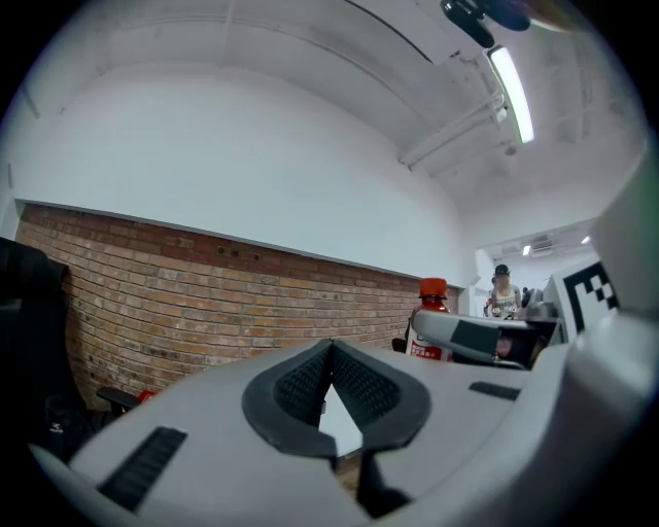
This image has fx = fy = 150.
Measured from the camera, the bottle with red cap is 144 millimeters away.
